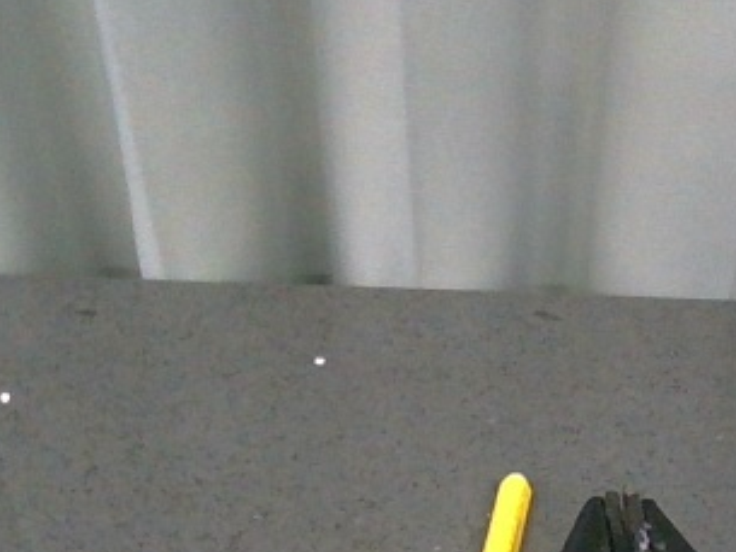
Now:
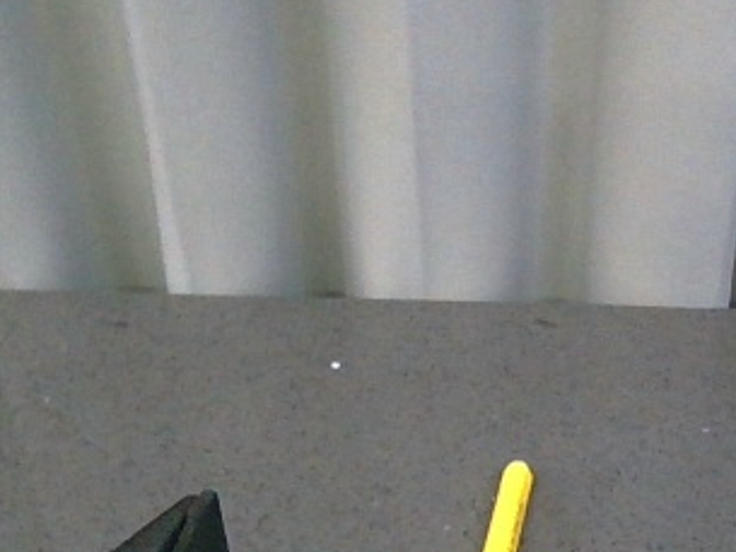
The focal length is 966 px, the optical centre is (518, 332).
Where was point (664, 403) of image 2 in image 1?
[674, 407]
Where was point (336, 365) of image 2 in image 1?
[320, 360]
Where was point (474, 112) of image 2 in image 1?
[471, 87]
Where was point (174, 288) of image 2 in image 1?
[148, 273]
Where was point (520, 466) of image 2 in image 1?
[517, 479]
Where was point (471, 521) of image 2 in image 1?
[464, 541]
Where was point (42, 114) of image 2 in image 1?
[1, 85]
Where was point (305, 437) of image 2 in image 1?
[284, 443]
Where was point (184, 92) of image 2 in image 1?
[155, 63]
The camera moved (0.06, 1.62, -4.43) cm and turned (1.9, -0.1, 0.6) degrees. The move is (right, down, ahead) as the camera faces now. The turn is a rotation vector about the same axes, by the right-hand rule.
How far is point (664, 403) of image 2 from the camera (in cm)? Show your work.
Match in image 1: (674, 407)
Lens distortion: small
Without the rotation = (674, 407) rotated by (-1.9, 0.1, -0.6) degrees = (677, 438)
Parallax in y = 438 - 403 = 35 px
Pixels from centre = 438 - 332 = 106 px
Depth = (focal length × move down - pixels from centre × move ahead) / parallax = (966 × 1.62 - 106 × (-4.43)) / 35 = (1564.92 - (-469.58)) / 35 = 2034.5 / 35 = 58.1 cm
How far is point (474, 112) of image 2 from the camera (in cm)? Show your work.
Match in image 1: (471, 87)
Lens distortion: small
Without the rotation = (471, 87) rotated by (-1.9, 0.1, -0.6) degrees = (471, 121)
Parallax in y = 121 - 112 = 9 px, too small to triangulate
Depth ≈ 59.4 cm
